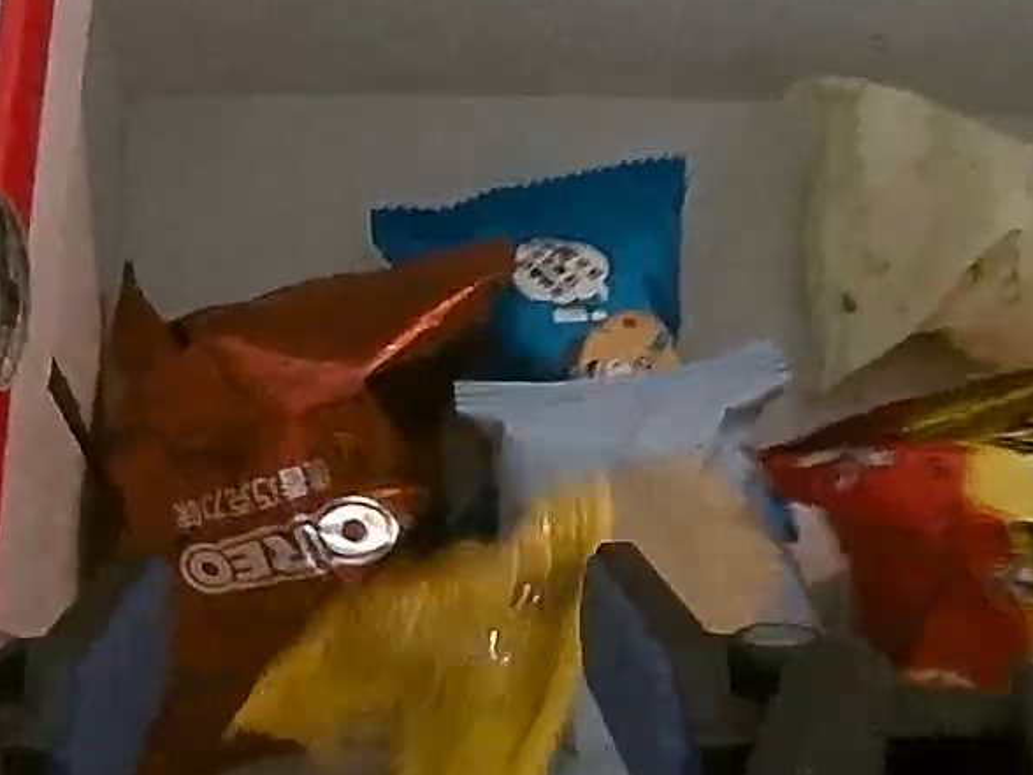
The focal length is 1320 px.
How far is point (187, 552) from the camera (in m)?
0.212
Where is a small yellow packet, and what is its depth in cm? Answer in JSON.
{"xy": [443, 666], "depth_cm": 19.2}
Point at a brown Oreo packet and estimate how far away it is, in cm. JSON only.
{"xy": [259, 452], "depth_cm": 21.4}
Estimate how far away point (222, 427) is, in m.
0.219
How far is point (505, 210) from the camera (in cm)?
26.4
